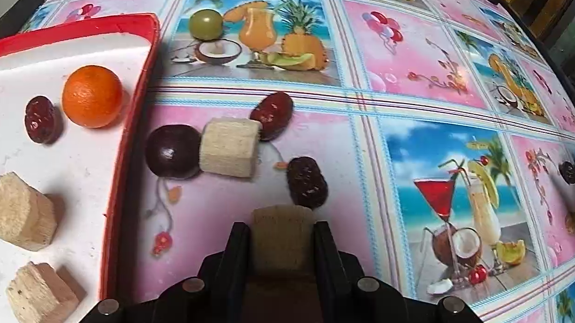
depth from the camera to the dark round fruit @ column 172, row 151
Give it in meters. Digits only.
0.13
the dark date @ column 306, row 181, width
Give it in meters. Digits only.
0.02
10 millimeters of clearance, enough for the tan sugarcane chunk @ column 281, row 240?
nope
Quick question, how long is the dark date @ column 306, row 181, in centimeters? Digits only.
3
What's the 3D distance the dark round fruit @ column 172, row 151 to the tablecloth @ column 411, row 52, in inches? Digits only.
8
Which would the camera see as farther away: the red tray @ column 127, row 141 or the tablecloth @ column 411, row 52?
tablecloth
